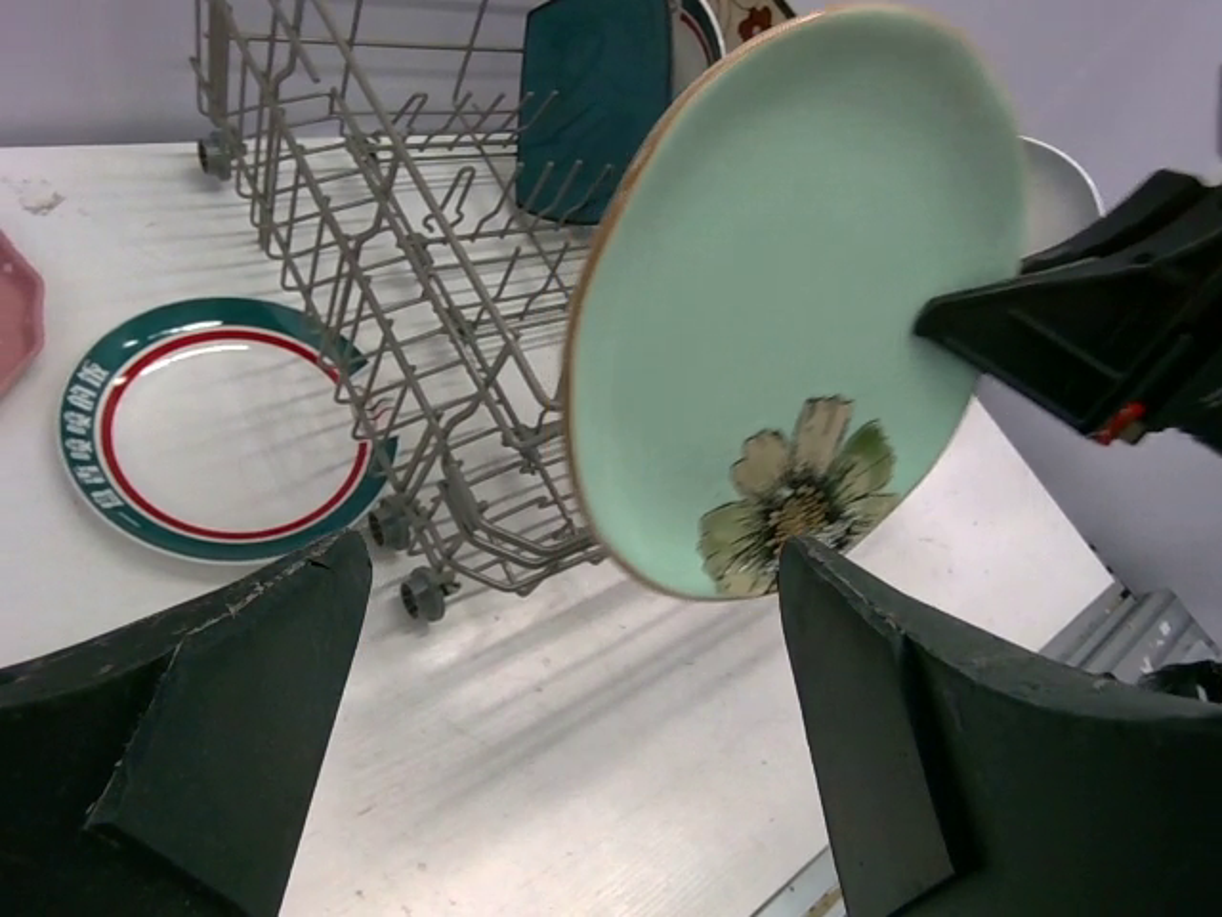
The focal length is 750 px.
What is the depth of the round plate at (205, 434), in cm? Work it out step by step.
Actual size ≈ 17.3 cm
Opposite edges: (85, 494), (336, 378)
Apparent size = √((336 - 85)² + (494 - 378)²) = 277 px
Distance from the camera = focal length · actual size / apparent size = 750 · 17.3 / 277 = 46.8 cm
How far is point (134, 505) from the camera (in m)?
0.439
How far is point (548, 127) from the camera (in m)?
0.653
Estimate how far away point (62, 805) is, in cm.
6.7
